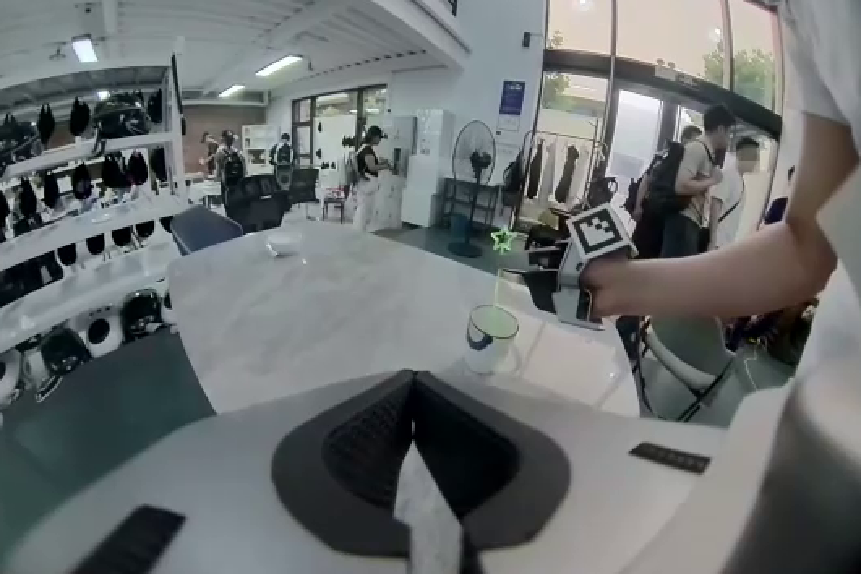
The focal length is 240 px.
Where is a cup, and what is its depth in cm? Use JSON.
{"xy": [496, 344], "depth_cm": 33.5}
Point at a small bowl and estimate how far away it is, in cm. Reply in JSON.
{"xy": [284, 244], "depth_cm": 68.2}
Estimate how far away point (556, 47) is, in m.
2.390
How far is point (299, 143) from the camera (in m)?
5.213
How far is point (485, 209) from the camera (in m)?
3.403
